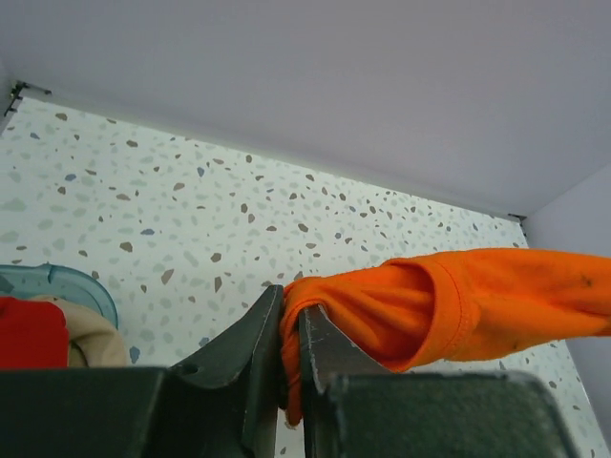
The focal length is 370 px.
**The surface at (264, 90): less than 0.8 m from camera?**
Yes

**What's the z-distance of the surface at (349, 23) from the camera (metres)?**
0.547 m

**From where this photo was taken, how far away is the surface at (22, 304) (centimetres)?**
32.3 cm

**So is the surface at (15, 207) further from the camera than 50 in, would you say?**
No

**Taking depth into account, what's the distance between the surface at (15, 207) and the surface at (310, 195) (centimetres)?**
46.9 cm

